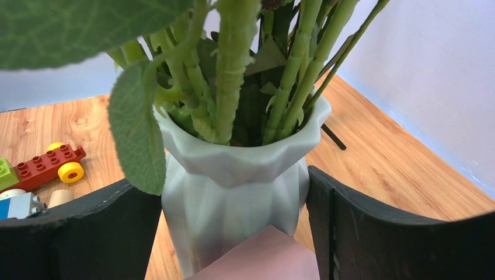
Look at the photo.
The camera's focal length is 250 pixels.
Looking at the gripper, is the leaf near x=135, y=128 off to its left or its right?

left

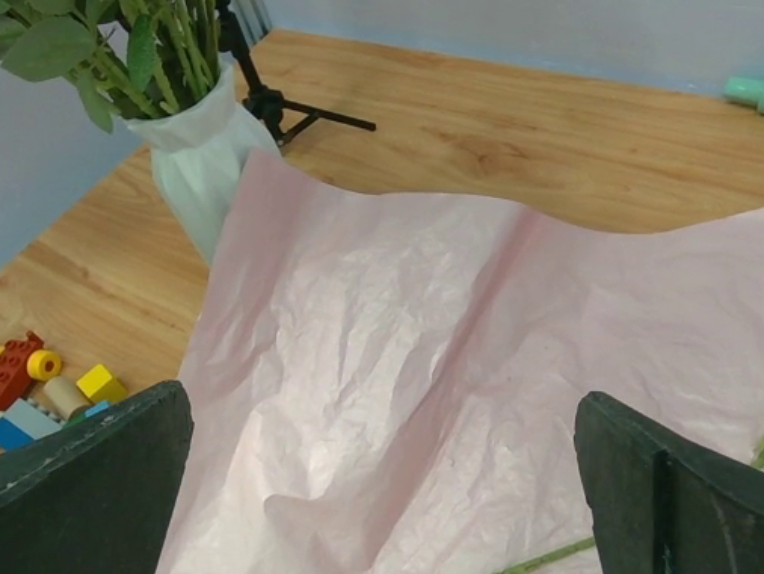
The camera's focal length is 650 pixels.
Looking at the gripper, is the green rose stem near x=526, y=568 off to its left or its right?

right

